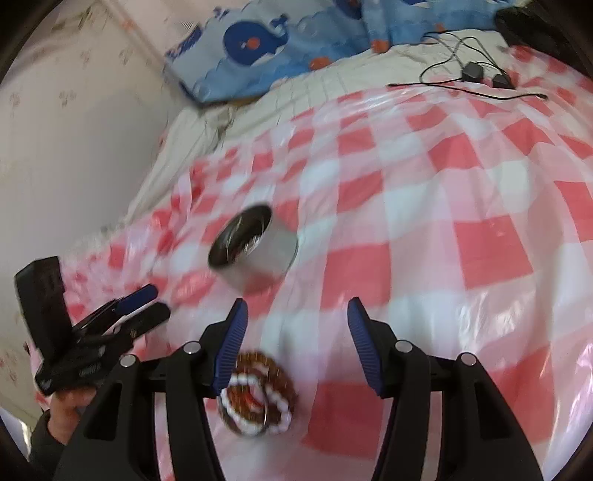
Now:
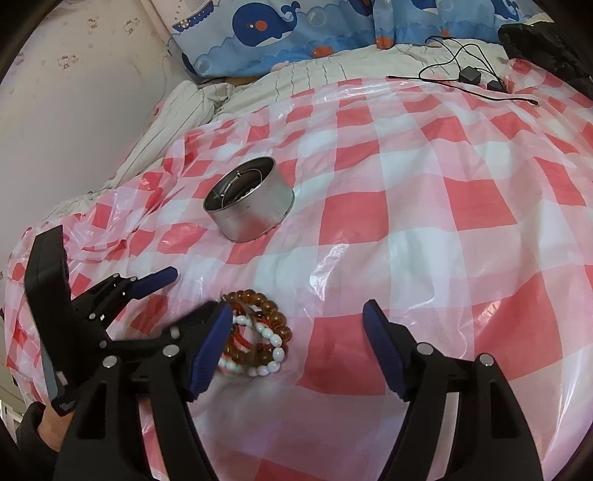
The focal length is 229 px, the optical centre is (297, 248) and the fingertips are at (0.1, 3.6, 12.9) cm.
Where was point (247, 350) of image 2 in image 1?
[258, 410]
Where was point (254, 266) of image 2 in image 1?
[261, 325]
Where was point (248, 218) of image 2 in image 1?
[252, 272]
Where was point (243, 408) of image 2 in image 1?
[255, 461]
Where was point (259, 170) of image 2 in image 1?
[259, 217]
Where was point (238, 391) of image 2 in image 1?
[251, 446]
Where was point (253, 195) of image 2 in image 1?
[255, 250]
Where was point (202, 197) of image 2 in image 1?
[209, 243]
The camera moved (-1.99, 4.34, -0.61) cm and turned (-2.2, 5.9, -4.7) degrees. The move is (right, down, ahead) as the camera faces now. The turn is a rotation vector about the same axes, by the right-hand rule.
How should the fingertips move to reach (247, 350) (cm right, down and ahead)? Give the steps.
Match in image 1: (258, 410)
Lens distortion: too large to triangulate
Depth ≈ 15.3 cm
Right of the camera ≈ -3.7 cm
Down from the camera ≈ 7.6 cm
From the fingertips = (right, down, depth) - fingertips = (-3.7, 7.6, 15.3) - (0.1, 3.6, 12.9) = (-3.8, 4.0, 2.4) cm
Would closing now pinch that exact spot? no
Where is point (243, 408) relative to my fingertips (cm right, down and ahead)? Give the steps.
Match in image 1: (255, 461)
Lens distortion: too large to triangulate
Depth ≈ 11.9 cm
Right of the camera ≈ -3.5 cm
Down from the camera ≈ 10.5 cm
From the fingertips = (right, down, depth) - fingertips = (-3.5, 10.5, 11.9) - (0.1, 3.6, 12.9) = (-3.6, 6.9, -1.0) cm
Would closing now pinch that exact spot? no
